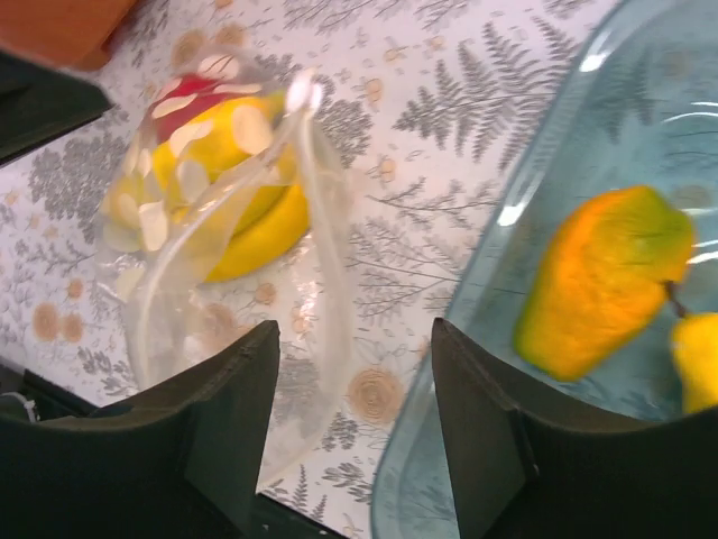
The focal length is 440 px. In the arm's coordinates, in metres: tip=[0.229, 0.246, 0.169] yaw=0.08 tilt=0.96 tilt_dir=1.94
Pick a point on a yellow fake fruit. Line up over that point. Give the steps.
Yellow fake fruit: at (624, 244)
Spot straight below the gripper: (450, 309)
Offset right in the image ~ 0.094 m
Offset up in the image ~ 0.035 m
Image right, in the arm's axes = (cos(yaw), sin(yaw)) = (cos(0.08), sin(0.08)) = (0.997, 0.080)
Image up, in the arm's axes = (-sin(yaw), cos(yaw)) = (-0.080, 0.997)
Move = offset right * image right + offset up * image up = 0.094 * (0.997, 0.080) + 0.035 * (-0.080, 0.997) = (0.091, 0.042) m
Target = tip + move = (0.229, 0.246) + (0.091, 0.042) = (0.320, 0.288) m
Distance to move = sqrt(0.091**2 + 0.042**2) = 0.100 m
Lined up to begin with (within 0.02 m)? 0.100 >= 0.02, so no
